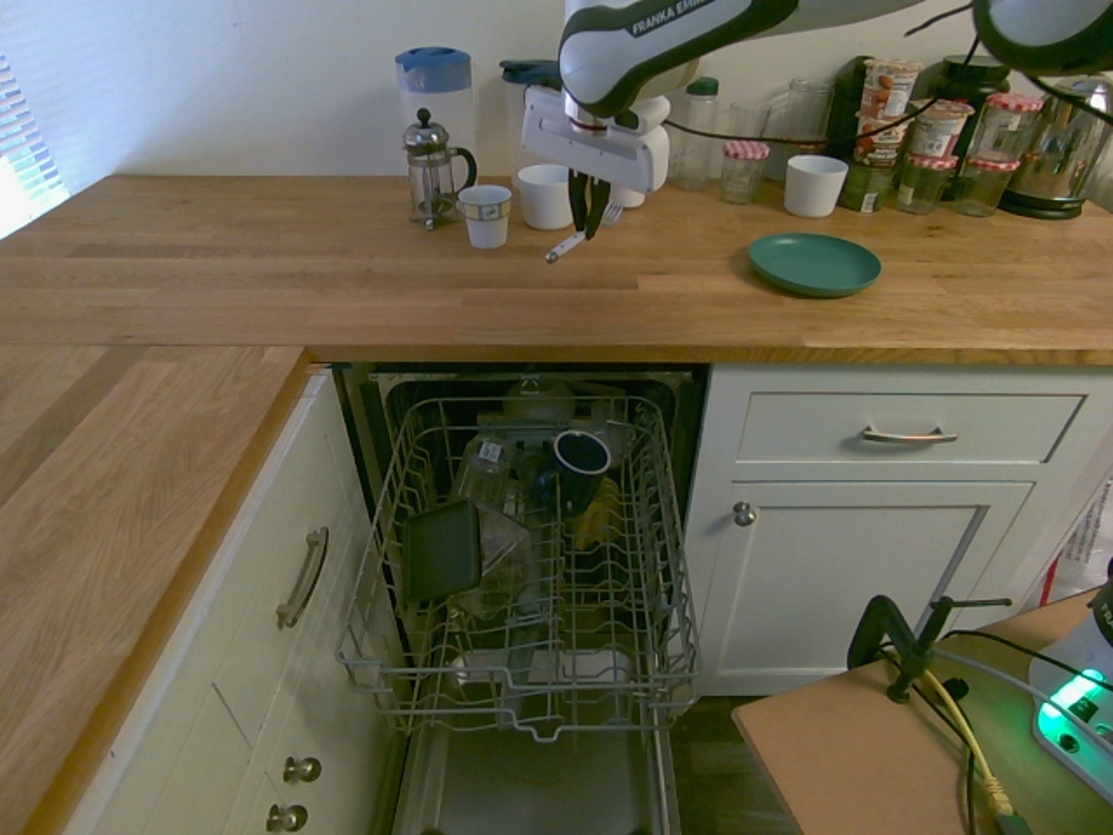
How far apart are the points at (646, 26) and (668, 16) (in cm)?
2.4
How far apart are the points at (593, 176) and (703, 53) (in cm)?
30.6
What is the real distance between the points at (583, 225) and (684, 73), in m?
0.280
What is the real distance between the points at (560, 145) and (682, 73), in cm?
21.5
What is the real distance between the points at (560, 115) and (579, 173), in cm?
7.6
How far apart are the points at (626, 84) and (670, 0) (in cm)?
8.2
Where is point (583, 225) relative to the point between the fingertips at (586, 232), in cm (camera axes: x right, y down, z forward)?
-0.5, -0.7, -1.0
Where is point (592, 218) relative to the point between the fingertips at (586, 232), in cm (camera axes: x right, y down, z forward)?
0.6, -0.9, -3.6
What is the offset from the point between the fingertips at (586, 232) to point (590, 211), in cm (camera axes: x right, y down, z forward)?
0.3, -1.7, -4.1
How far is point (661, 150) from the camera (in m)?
0.830
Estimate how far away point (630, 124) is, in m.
0.798
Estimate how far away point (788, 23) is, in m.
0.564
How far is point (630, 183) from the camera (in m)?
0.862
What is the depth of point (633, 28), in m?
0.622
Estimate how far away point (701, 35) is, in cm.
58.9
